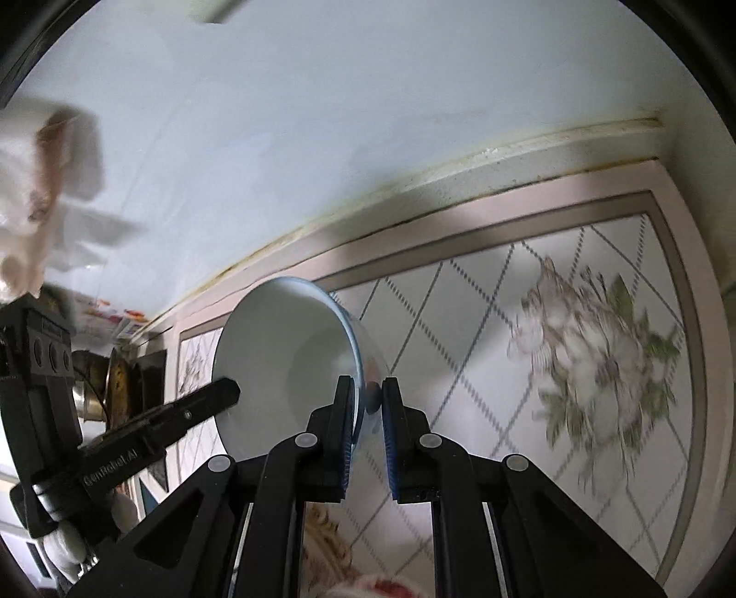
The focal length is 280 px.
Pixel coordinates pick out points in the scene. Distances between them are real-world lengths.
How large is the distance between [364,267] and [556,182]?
0.207 m

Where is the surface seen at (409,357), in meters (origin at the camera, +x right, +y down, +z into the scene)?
(0.036, 0.037, 0.239)

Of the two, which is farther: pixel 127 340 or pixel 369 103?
pixel 127 340

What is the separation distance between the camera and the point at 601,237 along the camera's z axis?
0.540 ft

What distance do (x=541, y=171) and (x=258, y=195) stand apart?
0.258 meters

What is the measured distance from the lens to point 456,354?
21.6 cm

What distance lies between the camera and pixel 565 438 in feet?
0.500

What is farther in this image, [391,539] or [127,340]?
[127,340]

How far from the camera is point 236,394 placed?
0.506 ft

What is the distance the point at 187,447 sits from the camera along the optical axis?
44.5cm

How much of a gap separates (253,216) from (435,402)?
0.818 ft

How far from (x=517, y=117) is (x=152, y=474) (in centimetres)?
106.8

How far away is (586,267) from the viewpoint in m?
0.170

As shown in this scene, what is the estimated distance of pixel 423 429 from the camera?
0.081 meters

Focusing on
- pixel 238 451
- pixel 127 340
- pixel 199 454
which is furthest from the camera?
pixel 127 340

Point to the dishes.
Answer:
(382, 587)

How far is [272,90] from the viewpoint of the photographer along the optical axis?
0.134m

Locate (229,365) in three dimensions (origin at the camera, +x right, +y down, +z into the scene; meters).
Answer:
(-0.083, 0.031, 0.158)
